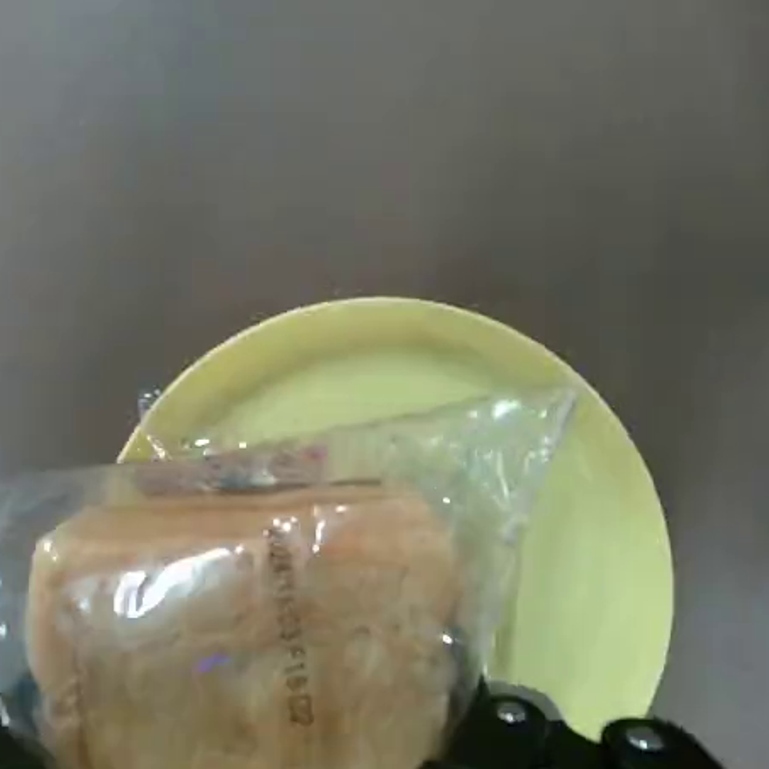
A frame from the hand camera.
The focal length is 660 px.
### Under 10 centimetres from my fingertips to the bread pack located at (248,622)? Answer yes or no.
Yes.

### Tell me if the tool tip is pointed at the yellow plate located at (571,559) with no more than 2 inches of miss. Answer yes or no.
No.

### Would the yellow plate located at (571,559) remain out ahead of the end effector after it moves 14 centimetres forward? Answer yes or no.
No.

